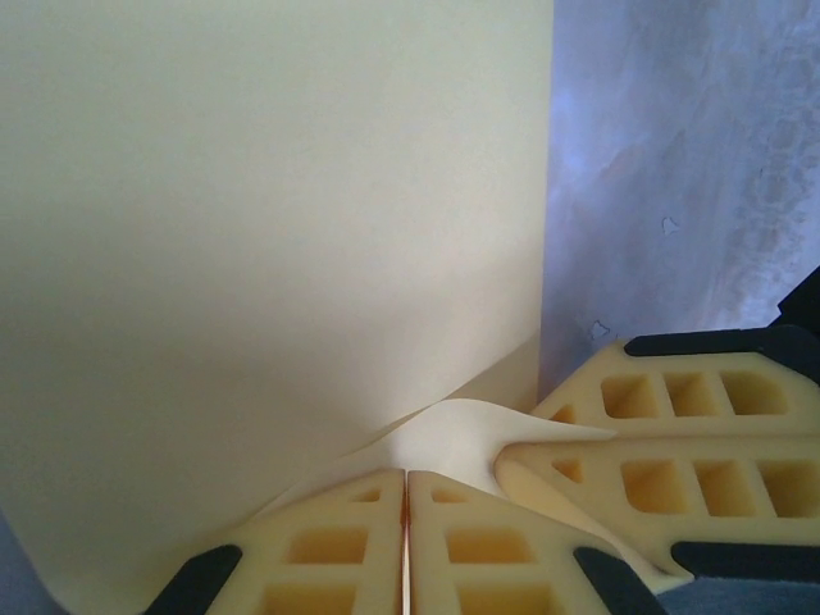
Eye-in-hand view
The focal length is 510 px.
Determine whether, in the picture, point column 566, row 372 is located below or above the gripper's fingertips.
Above.
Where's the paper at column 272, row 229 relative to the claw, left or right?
Left.
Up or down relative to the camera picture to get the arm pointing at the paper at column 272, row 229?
Up.
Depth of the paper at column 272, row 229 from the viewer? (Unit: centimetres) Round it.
~7 cm.
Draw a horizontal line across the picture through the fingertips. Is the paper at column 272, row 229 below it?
No.
